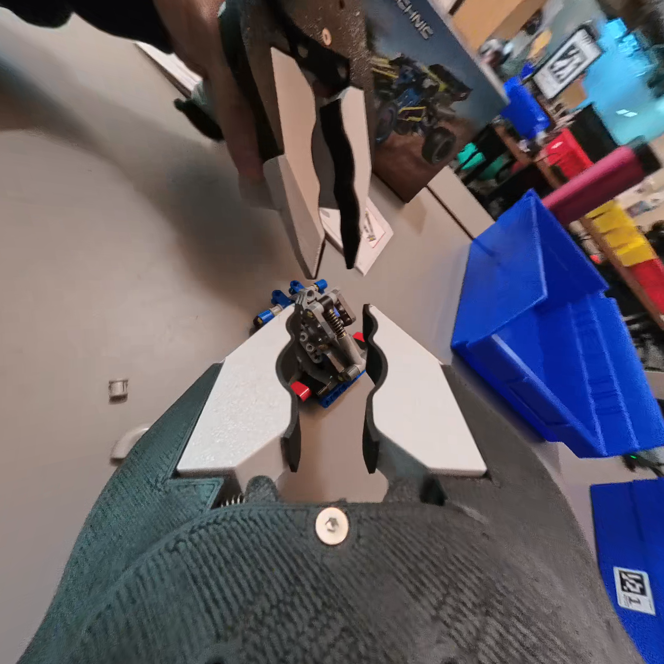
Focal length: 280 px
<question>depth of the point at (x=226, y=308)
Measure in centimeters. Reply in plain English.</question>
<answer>The distance from the camera to the point at (x=226, y=308) is 18.1 centimeters.</answer>
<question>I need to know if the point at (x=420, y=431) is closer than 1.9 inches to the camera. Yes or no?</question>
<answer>No</answer>
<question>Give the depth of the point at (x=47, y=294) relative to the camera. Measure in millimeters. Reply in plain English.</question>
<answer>The point at (x=47, y=294) is at a depth of 133 millimeters.</answer>
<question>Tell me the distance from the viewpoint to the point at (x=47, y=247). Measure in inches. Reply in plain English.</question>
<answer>In camera coordinates, the point at (x=47, y=247) has a depth of 5.5 inches.</answer>
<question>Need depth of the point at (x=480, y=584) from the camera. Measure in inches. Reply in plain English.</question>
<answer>The camera is separated from the point at (x=480, y=584) by 1.7 inches.</answer>
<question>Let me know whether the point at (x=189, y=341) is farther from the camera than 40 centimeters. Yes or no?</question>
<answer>No</answer>
